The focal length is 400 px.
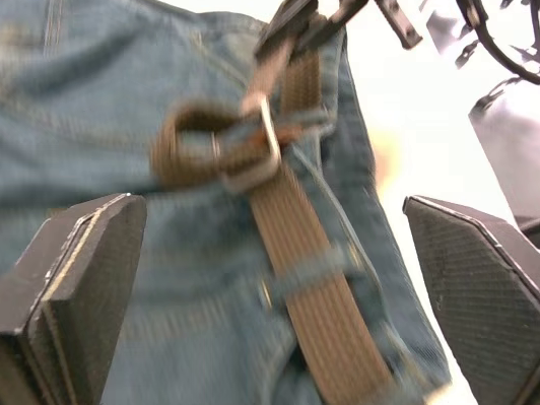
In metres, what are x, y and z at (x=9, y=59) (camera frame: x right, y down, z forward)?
(-0.200, -0.110, 0.290)

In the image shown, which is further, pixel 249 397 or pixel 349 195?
pixel 349 195

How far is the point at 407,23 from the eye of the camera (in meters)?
0.239

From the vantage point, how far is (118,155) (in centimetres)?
26.5

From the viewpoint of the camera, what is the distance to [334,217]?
0.218 meters

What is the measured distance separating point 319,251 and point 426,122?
0.222 metres

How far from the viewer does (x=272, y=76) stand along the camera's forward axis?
0.254 meters

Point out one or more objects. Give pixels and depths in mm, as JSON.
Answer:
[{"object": "braided belt", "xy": [326, 326], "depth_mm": 196}, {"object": "buckle", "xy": [260, 145], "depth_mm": 220}]

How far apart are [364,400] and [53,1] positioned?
39.0 cm

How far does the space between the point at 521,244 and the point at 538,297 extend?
1.3 centimetres

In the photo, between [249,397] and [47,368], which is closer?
[47,368]

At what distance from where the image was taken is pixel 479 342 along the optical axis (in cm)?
7.8

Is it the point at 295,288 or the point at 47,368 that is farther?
the point at 295,288

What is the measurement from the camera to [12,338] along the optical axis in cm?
5.4

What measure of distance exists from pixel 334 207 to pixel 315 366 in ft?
0.268

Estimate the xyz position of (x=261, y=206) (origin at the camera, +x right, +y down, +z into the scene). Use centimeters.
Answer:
(-0.5, 0.2, 22.6)

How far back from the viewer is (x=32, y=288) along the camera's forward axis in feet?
0.194

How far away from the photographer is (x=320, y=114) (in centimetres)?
27.9
